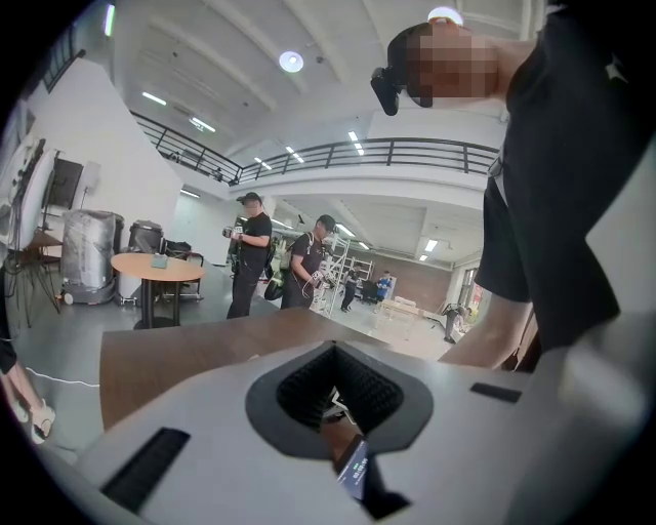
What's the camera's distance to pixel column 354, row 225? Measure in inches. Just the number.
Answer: 173.0
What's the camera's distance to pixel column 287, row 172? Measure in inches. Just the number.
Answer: 134.2
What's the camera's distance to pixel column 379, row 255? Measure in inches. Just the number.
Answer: 228.3
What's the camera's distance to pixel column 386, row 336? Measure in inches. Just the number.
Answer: 136.4
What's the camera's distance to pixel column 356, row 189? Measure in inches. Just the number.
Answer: 89.3
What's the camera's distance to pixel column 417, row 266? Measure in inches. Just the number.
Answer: 205.7
